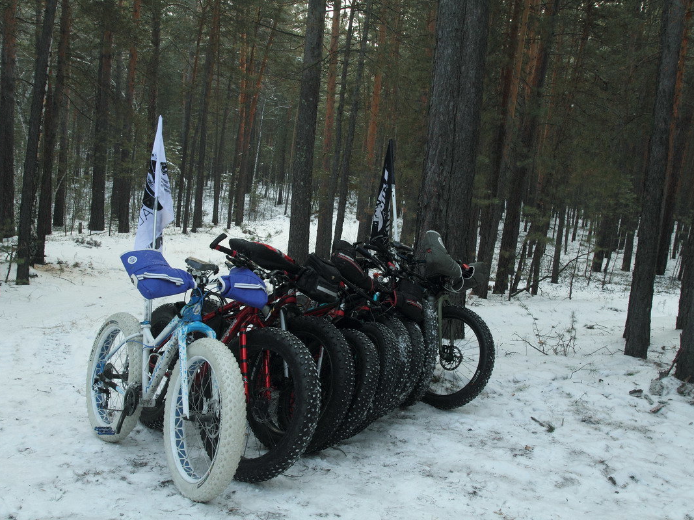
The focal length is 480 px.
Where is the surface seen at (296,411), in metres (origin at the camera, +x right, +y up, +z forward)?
(-0.27, -0.82, 2.62)

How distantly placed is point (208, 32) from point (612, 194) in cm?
1820

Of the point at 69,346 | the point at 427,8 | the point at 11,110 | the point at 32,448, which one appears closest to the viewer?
the point at 32,448

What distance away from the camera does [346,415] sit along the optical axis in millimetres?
3211

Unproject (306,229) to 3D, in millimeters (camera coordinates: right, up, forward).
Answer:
(-864, 649, 10413)

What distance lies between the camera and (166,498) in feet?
8.31

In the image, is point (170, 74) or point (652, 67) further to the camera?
point (170, 74)

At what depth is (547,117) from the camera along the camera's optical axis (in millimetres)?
13333

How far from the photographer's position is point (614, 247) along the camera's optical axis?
27.6m

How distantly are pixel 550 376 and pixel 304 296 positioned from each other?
10.5ft

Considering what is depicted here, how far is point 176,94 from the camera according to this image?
1117 inches

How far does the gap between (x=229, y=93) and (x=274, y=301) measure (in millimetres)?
23580

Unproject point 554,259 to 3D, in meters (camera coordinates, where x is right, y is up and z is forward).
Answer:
(7.48, 0.01, 17.40)

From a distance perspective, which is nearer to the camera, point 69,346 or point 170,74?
point 69,346

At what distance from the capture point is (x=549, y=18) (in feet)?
35.2

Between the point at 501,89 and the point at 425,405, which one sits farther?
the point at 501,89

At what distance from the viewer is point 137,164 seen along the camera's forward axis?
61.7 ft

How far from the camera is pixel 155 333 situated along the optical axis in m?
3.58

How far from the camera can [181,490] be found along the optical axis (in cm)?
255

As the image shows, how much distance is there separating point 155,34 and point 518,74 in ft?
47.0

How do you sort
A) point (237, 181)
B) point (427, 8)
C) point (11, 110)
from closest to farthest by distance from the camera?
1. point (11, 110)
2. point (427, 8)
3. point (237, 181)

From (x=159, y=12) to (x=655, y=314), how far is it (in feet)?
59.9

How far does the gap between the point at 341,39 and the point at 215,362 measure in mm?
18658
